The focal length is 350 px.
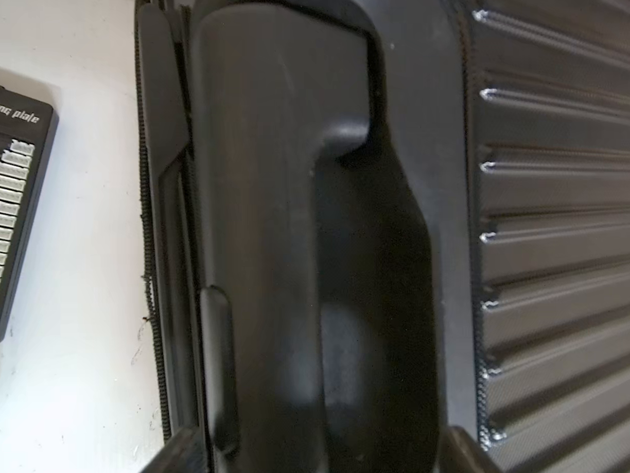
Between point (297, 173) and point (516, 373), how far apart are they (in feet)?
0.322

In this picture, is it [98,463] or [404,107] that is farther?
[98,463]

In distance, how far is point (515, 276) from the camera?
0.114 m

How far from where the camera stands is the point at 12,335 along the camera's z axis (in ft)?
0.706

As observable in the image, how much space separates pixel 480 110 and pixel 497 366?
7.6cm

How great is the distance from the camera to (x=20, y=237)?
20.9cm

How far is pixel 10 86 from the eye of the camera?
21.9 centimetres

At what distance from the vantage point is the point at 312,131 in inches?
3.30

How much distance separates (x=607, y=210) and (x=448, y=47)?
9.8 centimetres

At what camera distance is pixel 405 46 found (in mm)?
91

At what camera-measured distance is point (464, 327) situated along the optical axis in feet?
0.331

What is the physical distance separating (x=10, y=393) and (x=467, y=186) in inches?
10.96

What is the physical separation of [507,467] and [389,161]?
0.104m

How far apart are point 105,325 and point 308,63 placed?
230 mm

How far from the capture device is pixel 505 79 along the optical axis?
109 mm

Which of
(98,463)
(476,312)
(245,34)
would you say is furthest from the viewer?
(98,463)

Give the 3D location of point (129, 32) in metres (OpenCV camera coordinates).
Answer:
(-0.131, -0.135, 0.251)

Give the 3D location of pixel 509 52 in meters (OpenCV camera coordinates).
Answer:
(0.062, -0.054, 0.110)

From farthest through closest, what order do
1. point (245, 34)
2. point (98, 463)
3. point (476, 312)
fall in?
point (98, 463), point (476, 312), point (245, 34)

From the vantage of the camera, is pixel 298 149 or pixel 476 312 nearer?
pixel 298 149

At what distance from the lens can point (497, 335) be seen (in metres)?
0.110

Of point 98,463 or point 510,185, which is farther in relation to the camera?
point 98,463

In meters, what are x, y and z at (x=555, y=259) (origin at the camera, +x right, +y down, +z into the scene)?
(0.088, 0.008, 0.123)
